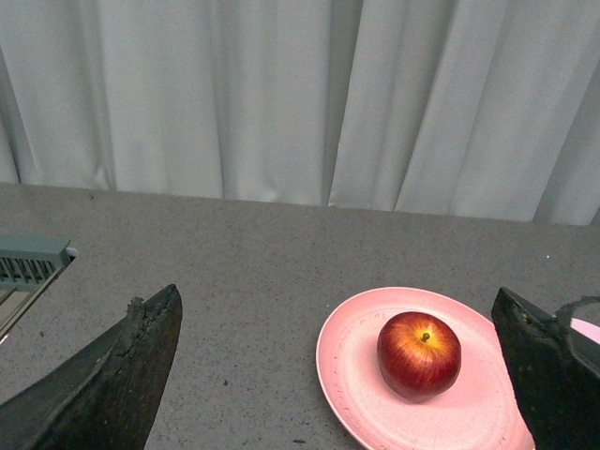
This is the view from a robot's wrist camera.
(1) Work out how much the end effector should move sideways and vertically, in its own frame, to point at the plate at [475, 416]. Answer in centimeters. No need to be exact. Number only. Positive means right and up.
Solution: 17, -28
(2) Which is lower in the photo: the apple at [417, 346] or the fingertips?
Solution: the apple at [417, 346]
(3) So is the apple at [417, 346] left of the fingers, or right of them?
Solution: right
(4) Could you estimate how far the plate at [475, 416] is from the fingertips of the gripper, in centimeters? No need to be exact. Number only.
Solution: 36
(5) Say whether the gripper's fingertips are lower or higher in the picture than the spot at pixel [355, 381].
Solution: higher
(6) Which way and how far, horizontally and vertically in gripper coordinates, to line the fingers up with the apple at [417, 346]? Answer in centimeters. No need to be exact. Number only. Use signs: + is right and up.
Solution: 10, -20
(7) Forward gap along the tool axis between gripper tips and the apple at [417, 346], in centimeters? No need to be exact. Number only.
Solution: 17
